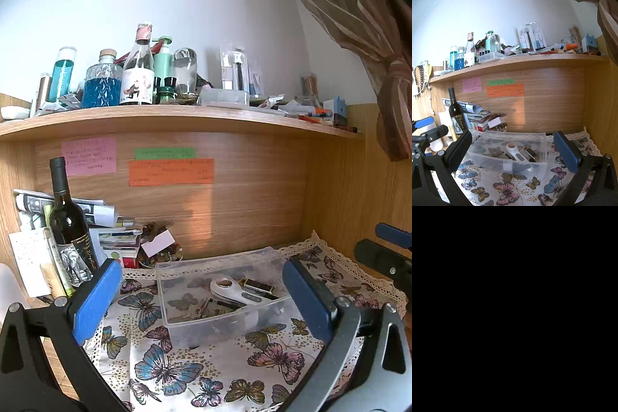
| spatial distance the cluttered shelf at column 171, row 117 to pixel column 134, row 309 (inches) | 13 |
| the cluttered shelf at column 171, row 117 depth (inches) | 9 |
| the dark wine bottle at column 68, row 222 camera depth (inches) | 10 |
| viewer distance to pixel column 134, row 309 (inches) | 12 |
| camera range to pixel column 102, row 98 (inches) | 9 |
